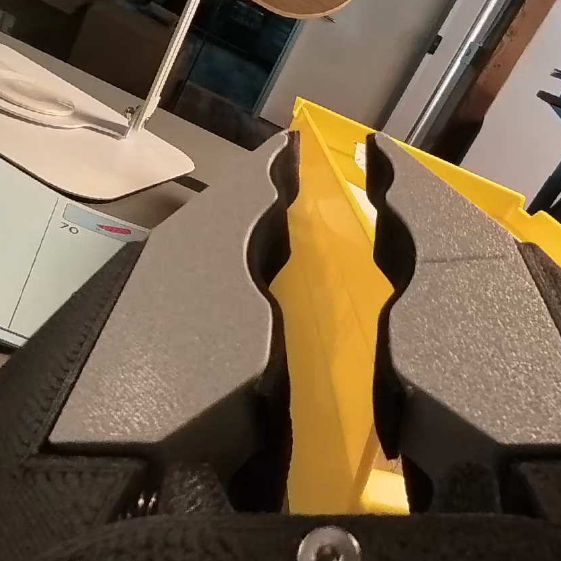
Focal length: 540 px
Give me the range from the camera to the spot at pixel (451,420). approximately 69 mm
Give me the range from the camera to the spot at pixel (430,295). approximately 84 mm
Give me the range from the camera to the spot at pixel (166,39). approximately 2653 mm
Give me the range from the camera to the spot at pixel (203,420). approximately 72 mm
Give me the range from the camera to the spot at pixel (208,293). approximately 88 mm
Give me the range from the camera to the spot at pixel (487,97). approximately 2661 mm
